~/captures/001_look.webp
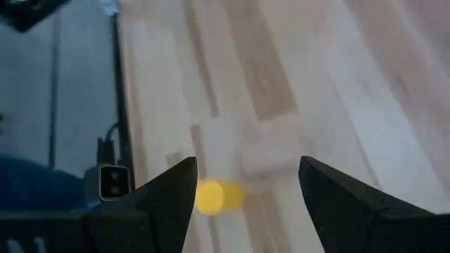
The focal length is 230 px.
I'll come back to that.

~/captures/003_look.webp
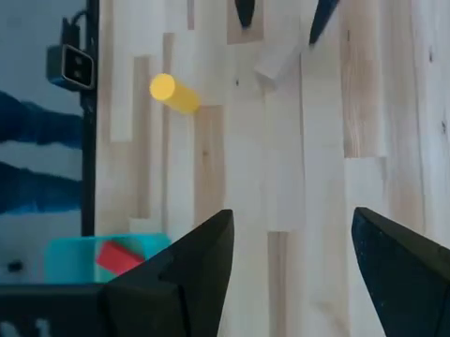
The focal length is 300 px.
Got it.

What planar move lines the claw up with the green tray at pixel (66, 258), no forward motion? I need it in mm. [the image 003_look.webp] left by 239 millimetres and down by 159 millimetres
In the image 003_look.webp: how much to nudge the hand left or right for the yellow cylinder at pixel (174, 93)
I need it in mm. left by 104 millimetres
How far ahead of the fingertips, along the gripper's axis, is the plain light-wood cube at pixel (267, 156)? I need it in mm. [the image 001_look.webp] 126 millimetres
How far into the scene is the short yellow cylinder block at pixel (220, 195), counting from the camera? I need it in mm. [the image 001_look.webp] 196 millimetres
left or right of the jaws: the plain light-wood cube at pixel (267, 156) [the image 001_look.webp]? right
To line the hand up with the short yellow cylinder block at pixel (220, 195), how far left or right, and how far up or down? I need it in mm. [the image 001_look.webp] left by 17 millimetres and down by 67 millimetres
